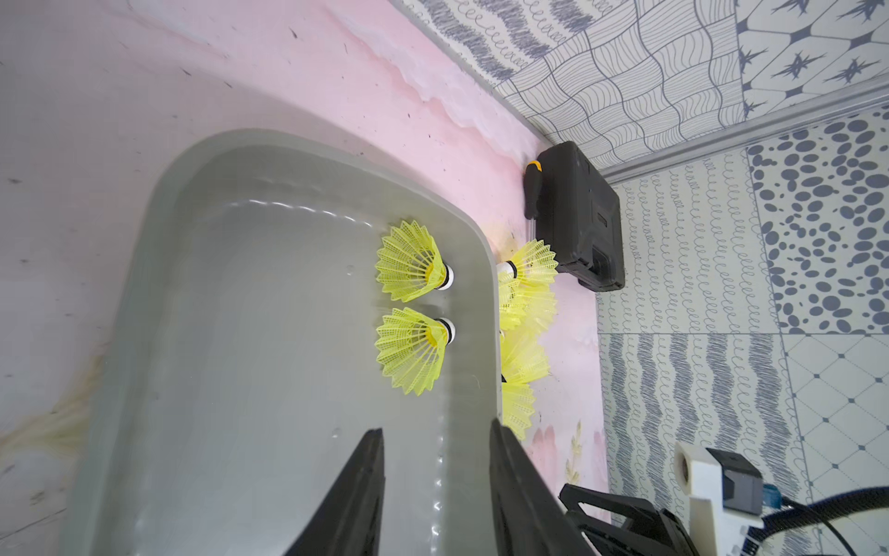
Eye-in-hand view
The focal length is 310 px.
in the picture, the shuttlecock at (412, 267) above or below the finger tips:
above
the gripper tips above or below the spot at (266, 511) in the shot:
above
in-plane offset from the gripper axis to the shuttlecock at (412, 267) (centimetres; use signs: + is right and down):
-2.3, 3.6
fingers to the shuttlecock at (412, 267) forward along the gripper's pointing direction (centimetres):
19.0
